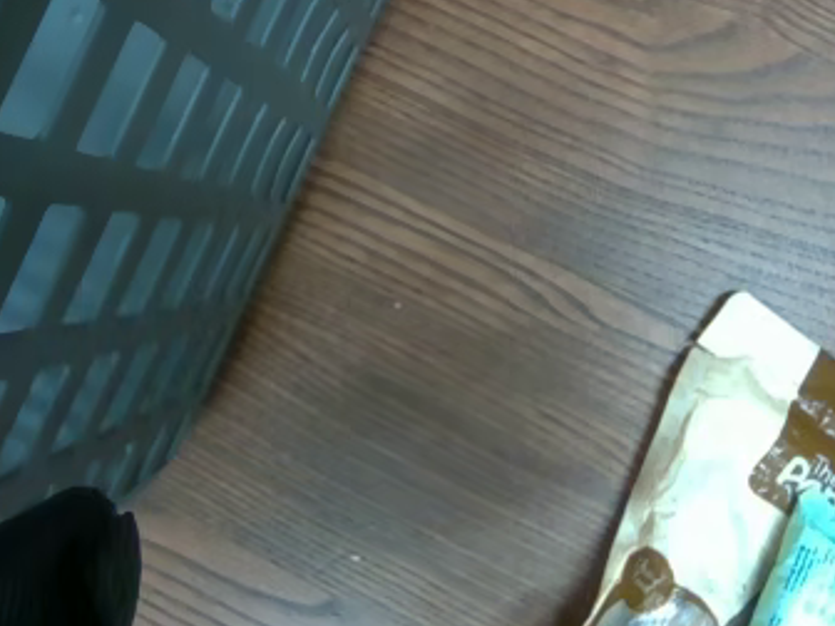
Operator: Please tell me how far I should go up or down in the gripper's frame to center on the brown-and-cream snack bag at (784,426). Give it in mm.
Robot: The up/down move of the end effector in its own frame that lines it up with the brown-and-cream snack bag at (784,426) is 123 mm down.
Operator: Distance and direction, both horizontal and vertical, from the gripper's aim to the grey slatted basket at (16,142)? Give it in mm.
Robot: Jog 81 mm to the left and 30 mm up.
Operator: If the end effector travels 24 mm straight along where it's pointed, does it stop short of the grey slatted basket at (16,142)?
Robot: yes
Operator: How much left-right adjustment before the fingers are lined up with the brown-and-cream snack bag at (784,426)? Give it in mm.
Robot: It's 104 mm to the right.
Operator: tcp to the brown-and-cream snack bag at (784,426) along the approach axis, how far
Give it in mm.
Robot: The brown-and-cream snack bag at (784,426): 178 mm.
